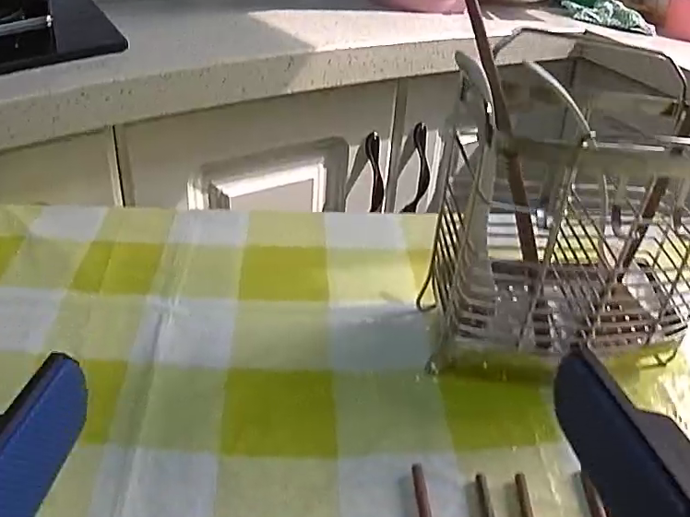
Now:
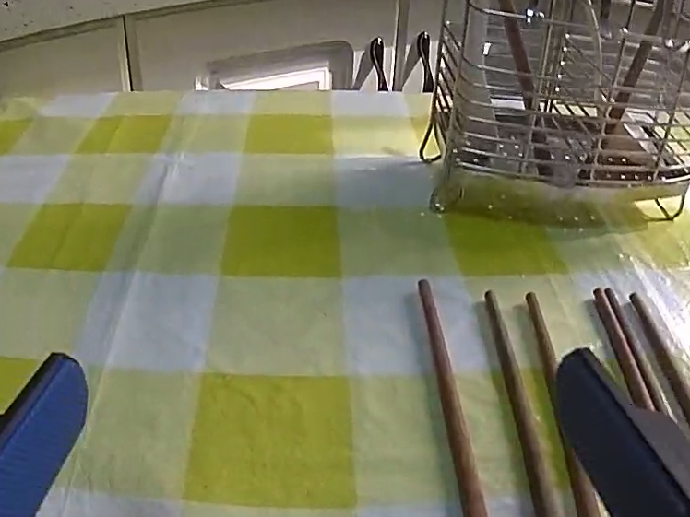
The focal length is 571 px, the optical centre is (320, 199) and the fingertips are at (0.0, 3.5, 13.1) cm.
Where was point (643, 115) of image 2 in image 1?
[645, 256]
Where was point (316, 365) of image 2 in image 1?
out of view
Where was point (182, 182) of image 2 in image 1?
[177, 337]
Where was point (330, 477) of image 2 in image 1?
out of view
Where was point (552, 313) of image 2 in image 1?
[539, 490]
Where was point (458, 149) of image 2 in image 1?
[458, 319]
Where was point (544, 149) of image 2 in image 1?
[543, 314]
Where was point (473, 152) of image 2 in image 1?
[472, 318]
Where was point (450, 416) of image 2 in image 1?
out of view
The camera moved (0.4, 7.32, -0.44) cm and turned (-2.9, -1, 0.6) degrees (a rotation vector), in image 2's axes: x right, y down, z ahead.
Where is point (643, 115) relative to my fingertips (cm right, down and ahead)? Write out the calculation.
In image 1: (645, 256)
Lens distortion: too large to triangulate
Depth by eye ≈ 28.4 cm
Right of the camera ≈ 18.3 cm
Down from the camera ≈ -4.8 cm
From the fingertips = (right, down, depth) − fingertips = (18.3, -4.8, 28.4) − (0.0, 3.5, 13.1) = (18.3, -8.3, 15.3) cm
Between the fingers? no
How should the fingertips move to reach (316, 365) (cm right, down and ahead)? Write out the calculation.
In image 1: out of view, so can't triangulate
Depth by eye ≈ 21.6 cm
Right of the camera ≈ -0.1 cm
Down from the camera ≈ 6.5 cm
From the fingertips = (right, down, depth) − fingertips = (-0.1, 6.5, 21.6) − (0.0, 3.5, 13.1) = (-0.1, 3.0, 8.5) cm
Between the fingers? no
